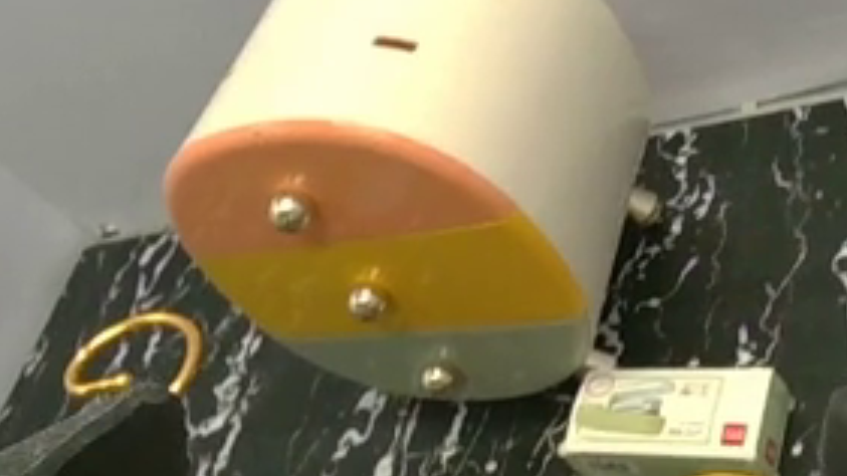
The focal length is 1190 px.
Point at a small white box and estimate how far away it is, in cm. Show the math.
Pixel: (646, 426)
Edge pixels: (568, 426), (785, 426)
Size in the image = 785 − 568 = 217 px
Real size ≈ 11.7 cm
Distance = focal length × real size ÷ size in the image = 1190 × 11.7 ÷ 217 = 64.2 cm
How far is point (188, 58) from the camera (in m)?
0.901
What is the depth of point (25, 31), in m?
0.911
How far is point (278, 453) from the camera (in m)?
0.799
